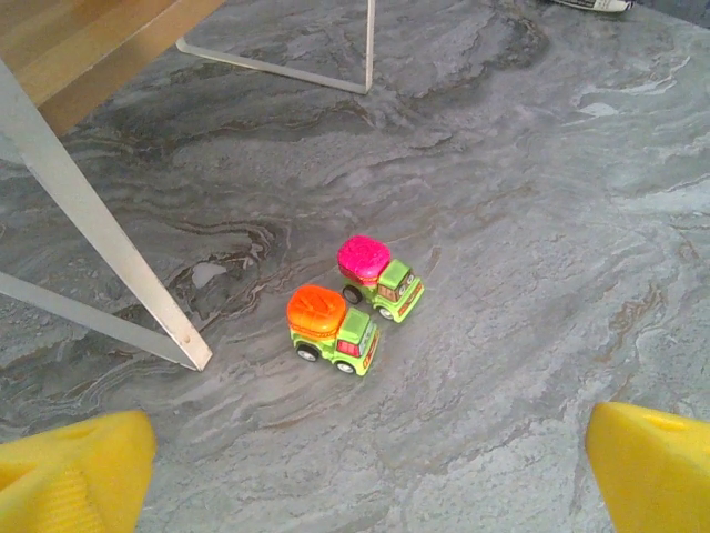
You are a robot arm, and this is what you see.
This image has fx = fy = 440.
1. how far left-right is the pink-top truck located at (379, 279) relative to the hand
Measure in centimetres. Count right as positive.
+0.8
2. Find the left/right offset of the orange-top truck located at (333, 328) relative to the tips of the gripper. Measure in centimetres. Count right as positive.
-1.7
3. Is the gripper going to be short of the pink-top truck located at (379, 279) even after moving 40 centimeters in the direction it points?
No
4. Tool tip moves 5 centimeters along its heading. Still short of the orange-top truck located at (333, 328) afterwards?
Yes
